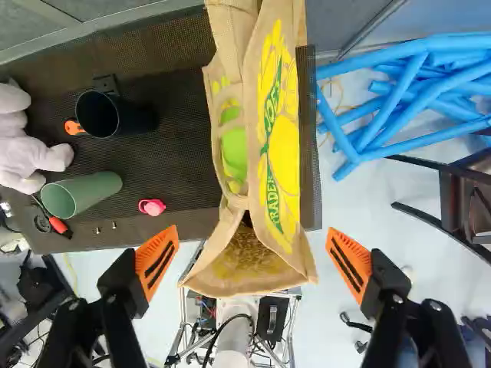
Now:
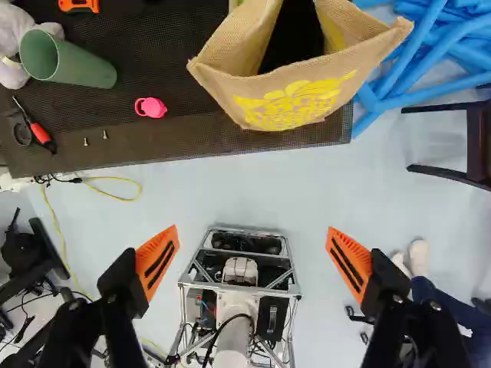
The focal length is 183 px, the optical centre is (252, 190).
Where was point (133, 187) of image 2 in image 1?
hidden
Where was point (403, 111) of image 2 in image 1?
[384, 156]
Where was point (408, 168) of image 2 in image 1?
[392, 205]
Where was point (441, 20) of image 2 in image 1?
[420, 76]
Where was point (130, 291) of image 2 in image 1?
on the gripper
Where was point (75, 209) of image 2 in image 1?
hidden
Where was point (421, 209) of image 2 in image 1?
[407, 240]
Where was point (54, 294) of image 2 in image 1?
hidden
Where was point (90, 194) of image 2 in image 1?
hidden
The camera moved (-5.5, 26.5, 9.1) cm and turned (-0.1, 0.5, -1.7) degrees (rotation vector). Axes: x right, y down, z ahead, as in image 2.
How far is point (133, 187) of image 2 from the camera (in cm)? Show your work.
Same point in image 1: hidden, so can't triangulate
Depth: about 126.1 cm
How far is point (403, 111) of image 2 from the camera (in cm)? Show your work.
Same point in image 1: (384, 156)
Lens distortion: small
Without the rotation = (384, 156) rotated by (0.1, -0.5, 1.7) degrees = (383, 160)
Shift in y = 160 - 111 = 49 px
Pixels from centre = 160 - 190 = -30 px
Depth = (focal length * move down - pixels from centre * move ahead) / shift = (183 * 26.5 - (-30) * 9.1) / 49 = (4849.5 - (-273)) / 49 = 5122.5 / 49 = 104.5 cm
